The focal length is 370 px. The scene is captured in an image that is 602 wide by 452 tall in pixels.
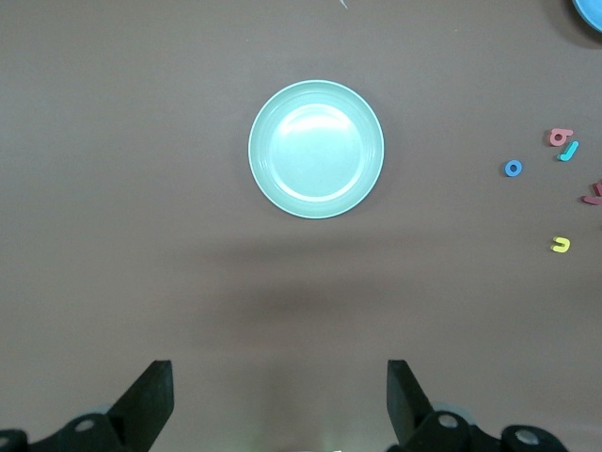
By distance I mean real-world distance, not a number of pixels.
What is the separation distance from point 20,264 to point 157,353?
0.27 meters

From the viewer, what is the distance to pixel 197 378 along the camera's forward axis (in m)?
0.64

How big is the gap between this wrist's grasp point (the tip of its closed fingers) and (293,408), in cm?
54.4

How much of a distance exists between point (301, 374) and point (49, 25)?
2.185 ft

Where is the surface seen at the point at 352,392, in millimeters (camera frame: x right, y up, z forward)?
(85, -285, 639)

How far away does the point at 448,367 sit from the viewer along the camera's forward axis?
62.8 cm

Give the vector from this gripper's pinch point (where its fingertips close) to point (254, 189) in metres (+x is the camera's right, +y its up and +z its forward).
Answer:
(-0.067, 0.125, 0.406)

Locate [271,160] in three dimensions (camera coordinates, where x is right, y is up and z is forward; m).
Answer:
(-0.049, 0.105, 0.552)

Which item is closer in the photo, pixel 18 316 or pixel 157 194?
pixel 157 194

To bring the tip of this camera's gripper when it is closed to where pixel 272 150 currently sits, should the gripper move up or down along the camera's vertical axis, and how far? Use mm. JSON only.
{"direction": "up", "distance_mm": 182}

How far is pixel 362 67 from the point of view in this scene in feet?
1.75

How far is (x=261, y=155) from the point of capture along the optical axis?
0.55 meters

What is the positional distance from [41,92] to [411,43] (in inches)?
21.86

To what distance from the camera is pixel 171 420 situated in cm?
65.3

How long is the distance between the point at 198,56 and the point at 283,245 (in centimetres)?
31.1

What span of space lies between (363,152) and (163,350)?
1.546 feet

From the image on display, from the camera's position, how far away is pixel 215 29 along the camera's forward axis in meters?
0.53

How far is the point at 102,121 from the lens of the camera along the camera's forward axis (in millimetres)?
551

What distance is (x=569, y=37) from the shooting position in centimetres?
52.5

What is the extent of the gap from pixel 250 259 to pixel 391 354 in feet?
0.95

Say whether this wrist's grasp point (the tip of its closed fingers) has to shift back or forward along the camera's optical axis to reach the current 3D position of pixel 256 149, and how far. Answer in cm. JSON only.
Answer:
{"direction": "forward", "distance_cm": 37.6}

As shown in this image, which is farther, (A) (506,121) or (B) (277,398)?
(B) (277,398)

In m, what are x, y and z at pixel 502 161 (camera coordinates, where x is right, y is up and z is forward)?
(0.307, 0.106, 0.559)

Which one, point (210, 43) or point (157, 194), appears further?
point (157, 194)

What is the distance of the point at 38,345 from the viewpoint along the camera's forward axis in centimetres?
62.6
